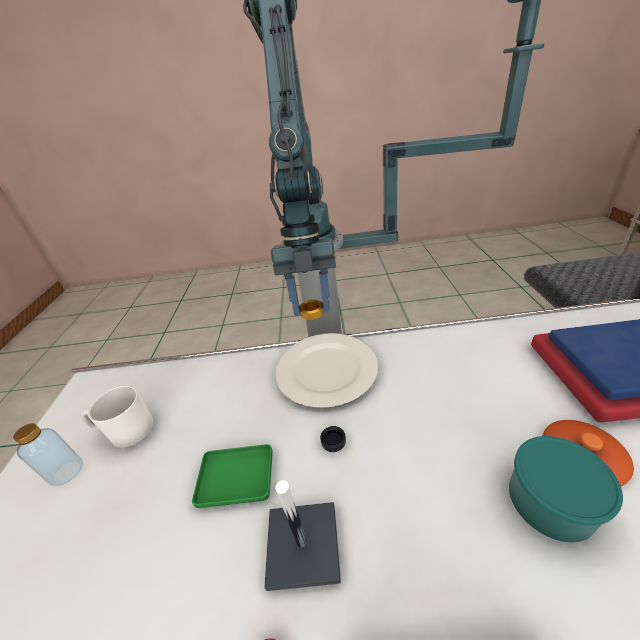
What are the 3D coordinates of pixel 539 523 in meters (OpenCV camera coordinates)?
(0.306, 0.284, 0.472)

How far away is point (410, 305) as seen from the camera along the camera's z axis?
7.256 ft

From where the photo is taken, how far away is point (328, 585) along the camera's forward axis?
46.2 centimetres

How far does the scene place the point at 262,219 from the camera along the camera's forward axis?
109.72 inches

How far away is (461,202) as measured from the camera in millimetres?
2789

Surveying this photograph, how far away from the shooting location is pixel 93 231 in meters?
2.773

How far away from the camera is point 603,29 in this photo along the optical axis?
217.9 cm

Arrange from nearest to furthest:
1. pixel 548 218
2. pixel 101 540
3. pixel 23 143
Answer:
pixel 101 540, pixel 23 143, pixel 548 218

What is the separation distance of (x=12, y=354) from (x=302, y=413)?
2.607 m

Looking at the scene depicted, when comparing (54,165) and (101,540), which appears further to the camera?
(54,165)

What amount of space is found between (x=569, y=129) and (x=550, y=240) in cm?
80.2

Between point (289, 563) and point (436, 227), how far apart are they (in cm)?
287.6

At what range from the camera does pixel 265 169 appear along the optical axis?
2.564m

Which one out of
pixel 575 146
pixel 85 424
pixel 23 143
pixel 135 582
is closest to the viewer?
pixel 135 582

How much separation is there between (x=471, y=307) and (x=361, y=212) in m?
1.217

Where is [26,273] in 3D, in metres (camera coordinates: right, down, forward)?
(-2.312, -0.366, 2.667)

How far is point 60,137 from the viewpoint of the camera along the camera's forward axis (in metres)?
2.374

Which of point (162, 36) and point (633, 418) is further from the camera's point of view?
point (162, 36)

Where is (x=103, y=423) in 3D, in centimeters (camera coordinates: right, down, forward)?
(-40.4, 19.3, 63.1)

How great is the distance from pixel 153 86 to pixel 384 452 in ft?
8.843

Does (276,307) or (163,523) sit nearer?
(163,523)

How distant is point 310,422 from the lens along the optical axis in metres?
0.681

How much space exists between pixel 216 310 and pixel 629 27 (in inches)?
129.82
